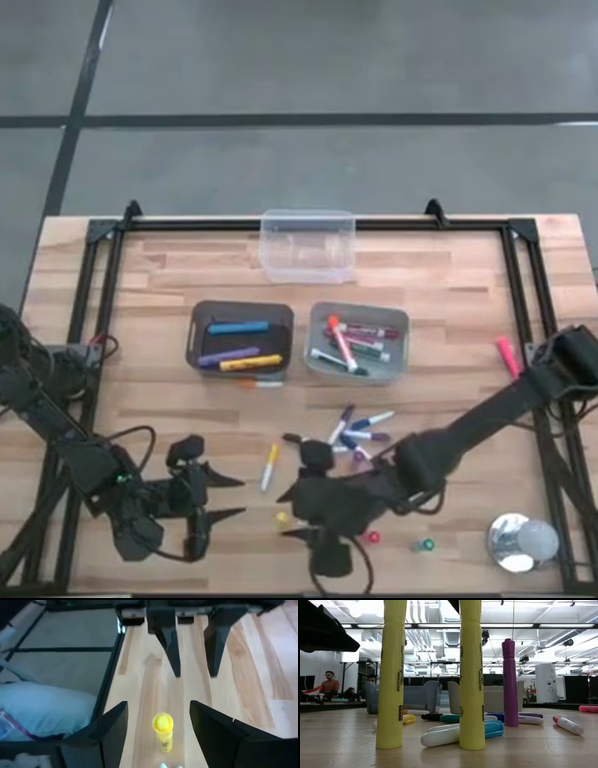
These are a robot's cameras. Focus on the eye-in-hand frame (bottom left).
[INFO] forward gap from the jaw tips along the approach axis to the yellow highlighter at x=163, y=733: 0.4 inches
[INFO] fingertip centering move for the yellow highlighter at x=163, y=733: right by 0.1 inches and down by 1.1 inches
